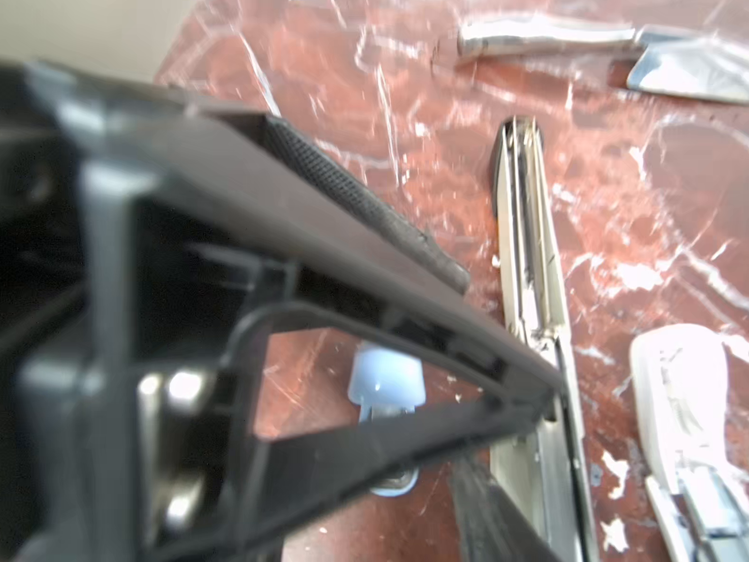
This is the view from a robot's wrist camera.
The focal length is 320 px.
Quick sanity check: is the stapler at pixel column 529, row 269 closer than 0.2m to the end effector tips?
yes
